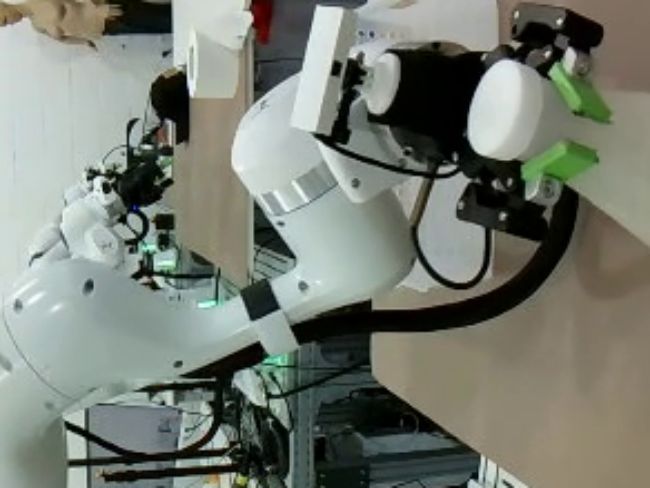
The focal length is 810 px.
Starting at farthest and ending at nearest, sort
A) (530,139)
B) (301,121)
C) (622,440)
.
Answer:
(622,440), (301,121), (530,139)

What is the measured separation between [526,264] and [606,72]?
164 mm

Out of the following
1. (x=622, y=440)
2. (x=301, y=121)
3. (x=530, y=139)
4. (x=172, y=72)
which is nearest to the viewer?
(x=530, y=139)

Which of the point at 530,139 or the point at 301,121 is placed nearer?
the point at 530,139

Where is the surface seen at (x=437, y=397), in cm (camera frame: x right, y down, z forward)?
(12.3, 16.4, 85.8)

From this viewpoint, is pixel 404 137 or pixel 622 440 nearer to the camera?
pixel 404 137

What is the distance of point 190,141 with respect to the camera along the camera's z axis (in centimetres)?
237.2

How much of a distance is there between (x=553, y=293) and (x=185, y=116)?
1927 mm

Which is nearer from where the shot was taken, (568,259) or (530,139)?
(530,139)

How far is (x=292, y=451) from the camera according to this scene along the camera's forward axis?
6.113 ft

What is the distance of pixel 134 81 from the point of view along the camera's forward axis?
14.103 feet

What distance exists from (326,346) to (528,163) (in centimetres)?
154.4

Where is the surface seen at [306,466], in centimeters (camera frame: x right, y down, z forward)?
(-4.1, 52.9, 187.9)

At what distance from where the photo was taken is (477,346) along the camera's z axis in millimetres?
783

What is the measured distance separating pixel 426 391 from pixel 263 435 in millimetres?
1233

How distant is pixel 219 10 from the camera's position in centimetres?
182.0

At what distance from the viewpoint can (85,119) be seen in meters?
4.22

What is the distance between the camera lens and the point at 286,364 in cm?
186.3

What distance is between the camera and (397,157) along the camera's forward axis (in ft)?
1.81

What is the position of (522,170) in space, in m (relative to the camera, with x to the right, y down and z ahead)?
(0.108, -0.042, 0.437)

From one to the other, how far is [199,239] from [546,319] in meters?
1.67

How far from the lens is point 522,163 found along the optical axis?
43.8 cm

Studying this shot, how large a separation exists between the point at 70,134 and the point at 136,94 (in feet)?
1.40
